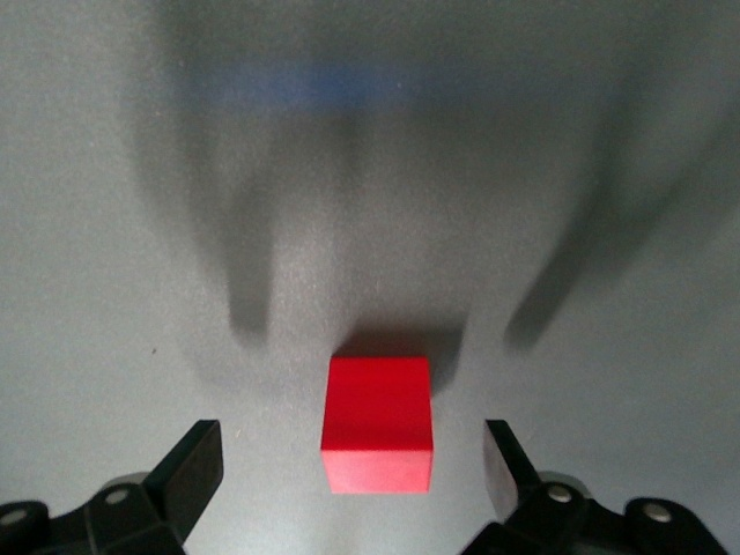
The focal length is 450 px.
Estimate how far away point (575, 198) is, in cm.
12.1
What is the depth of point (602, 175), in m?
0.116
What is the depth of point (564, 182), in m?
0.118
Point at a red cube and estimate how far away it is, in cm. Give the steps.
Location: (376, 439)
Endpoints: (377, 357), (377, 493)
Size in pixels = 493 − 357 = 136 px
Actual size ≈ 4.4 cm
Distance = focal length × actual size / size in pixels = 450 × 4.4 / 136 = 14.6 cm
